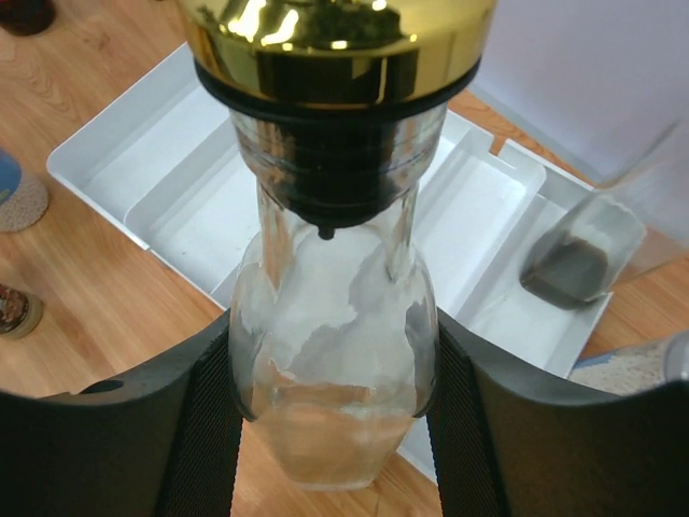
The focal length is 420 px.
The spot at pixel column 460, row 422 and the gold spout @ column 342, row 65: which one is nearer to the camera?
gold spout @ column 342, row 65
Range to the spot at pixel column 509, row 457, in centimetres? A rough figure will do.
7
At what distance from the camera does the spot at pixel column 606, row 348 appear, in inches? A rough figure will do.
14
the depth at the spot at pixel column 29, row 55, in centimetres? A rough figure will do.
46
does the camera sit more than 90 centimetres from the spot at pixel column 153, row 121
No.
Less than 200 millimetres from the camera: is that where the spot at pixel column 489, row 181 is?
No.
